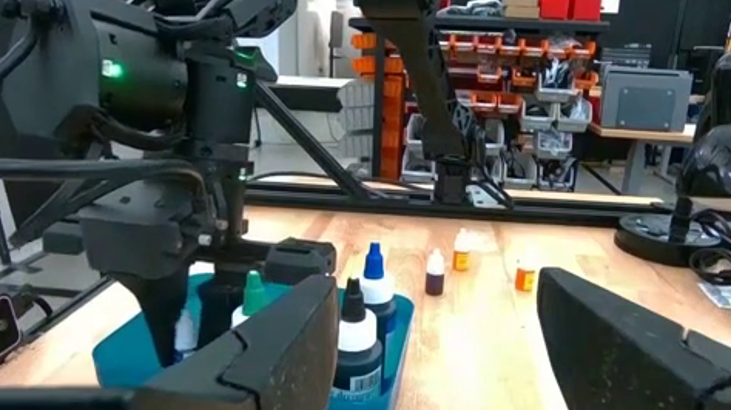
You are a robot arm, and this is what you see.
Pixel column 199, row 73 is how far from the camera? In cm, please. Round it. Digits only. 28
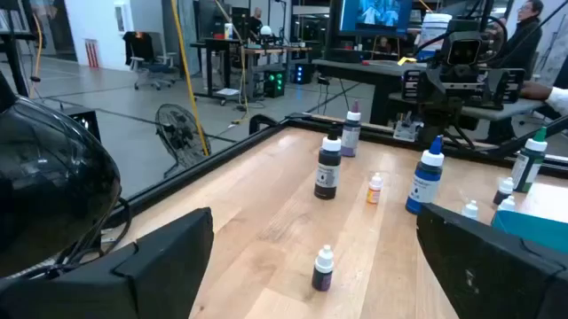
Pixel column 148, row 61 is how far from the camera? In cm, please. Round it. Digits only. 420
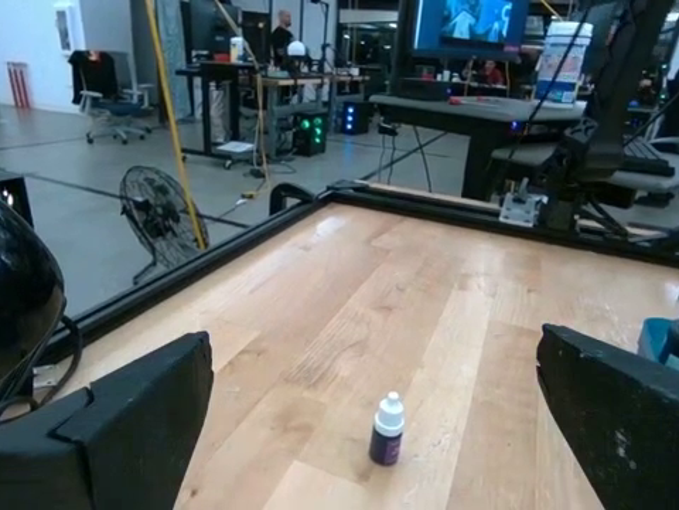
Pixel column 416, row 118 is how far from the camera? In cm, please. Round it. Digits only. 112
